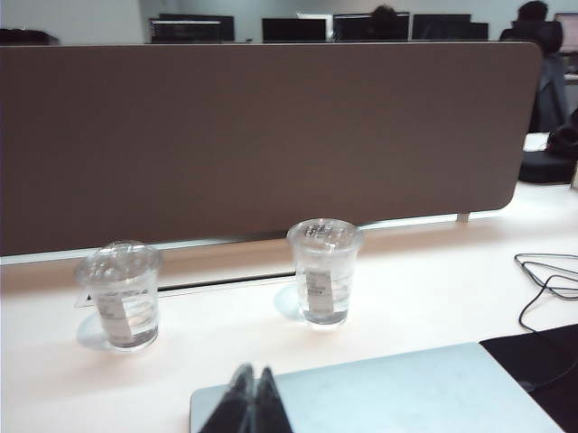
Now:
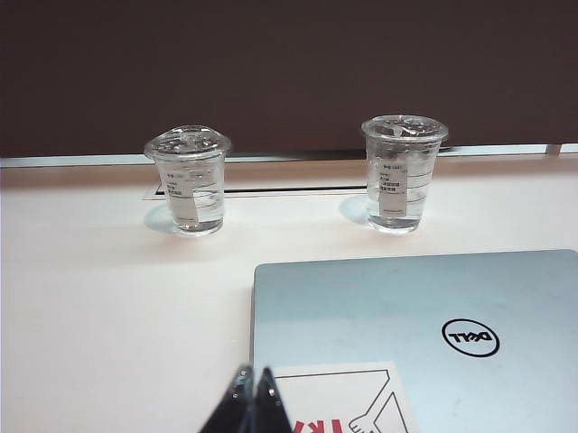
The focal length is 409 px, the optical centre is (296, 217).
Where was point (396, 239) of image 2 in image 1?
[327, 336]
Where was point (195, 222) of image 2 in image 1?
[129, 339]
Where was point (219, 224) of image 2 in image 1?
[154, 334]
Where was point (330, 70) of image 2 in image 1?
[258, 163]
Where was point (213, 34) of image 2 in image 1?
[142, 137]
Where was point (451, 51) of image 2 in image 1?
[365, 143]
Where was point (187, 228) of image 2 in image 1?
[121, 345]
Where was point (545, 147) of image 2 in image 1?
[455, 216]
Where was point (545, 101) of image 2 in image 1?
[451, 179]
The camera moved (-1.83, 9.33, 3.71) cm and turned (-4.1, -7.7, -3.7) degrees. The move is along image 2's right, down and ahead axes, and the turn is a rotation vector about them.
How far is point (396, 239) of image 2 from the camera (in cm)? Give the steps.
Same point in image 1: (327, 336)
Lens distortion: small
Corrected for the turn = (327, 336) rotated by (4.1, 7.7, 3.7) degrees = (375, 310)
Shift in y = 310 - 239 = 71 px
Pixels from centre = 310 - 217 = 93 px
Depth = (focal length · move down - pixels from centre · move ahead) / shift = (409 · 9.33 - 93 · 3.71) / 71 = (3815.97 - 345.03) / 71 = 3470.94 / 71 = 48.9 cm
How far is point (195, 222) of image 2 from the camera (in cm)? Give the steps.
Same point in image 1: (129, 339)
Lens distortion: small
Corrected for the turn = (129, 339) rotated by (4.1, 7.7, 3.7) degrees = (186, 295)
Shift in y = 295 - 222 = 73 px
Pixels from centre = 295 - 217 = 78 px
Depth = (focal length · move down - pixels from centre · move ahead) / shift = (409 · 9.33 - 78 · 3.71) / 73 = (3815.97 - 289.38) / 73 = 3526.59 / 73 = 48.3 cm
